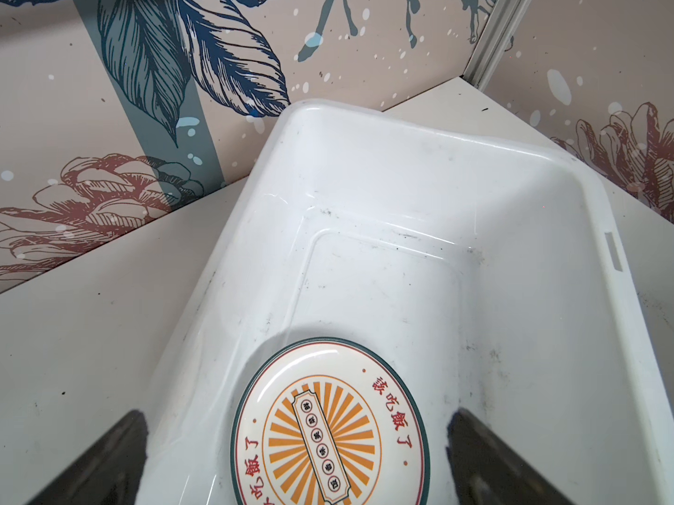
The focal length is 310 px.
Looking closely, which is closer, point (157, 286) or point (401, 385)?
point (401, 385)

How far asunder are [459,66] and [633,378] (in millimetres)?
611

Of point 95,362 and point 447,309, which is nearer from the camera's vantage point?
point 95,362

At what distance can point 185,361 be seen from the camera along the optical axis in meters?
0.20

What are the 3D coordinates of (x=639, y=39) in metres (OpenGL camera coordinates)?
(0.428, 0.287, -0.507)

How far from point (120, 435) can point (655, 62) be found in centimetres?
72.5

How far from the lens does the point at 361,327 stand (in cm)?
37.8

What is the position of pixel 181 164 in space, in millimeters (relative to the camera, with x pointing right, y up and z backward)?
(-211, 112, -399)

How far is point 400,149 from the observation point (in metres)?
0.36

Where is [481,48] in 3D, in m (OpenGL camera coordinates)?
(0.279, 0.377, -0.654)

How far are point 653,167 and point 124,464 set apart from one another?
0.76 m

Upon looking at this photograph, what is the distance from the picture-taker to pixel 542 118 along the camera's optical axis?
656mm

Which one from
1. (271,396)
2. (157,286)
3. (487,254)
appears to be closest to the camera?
(271,396)

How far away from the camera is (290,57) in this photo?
0.41m

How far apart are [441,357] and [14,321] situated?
49.0 cm

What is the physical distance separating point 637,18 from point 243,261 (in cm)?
63.6

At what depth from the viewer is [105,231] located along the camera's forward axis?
0.39 metres

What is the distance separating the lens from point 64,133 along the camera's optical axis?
28.6 centimetres

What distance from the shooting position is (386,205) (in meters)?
0.43

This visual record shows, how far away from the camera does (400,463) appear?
306mm

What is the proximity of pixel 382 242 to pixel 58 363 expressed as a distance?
0.40 m

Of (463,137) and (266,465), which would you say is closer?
(266,465)

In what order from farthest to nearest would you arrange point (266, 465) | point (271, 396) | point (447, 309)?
point (447, 309) > point (271, 396) > point (266, 465)
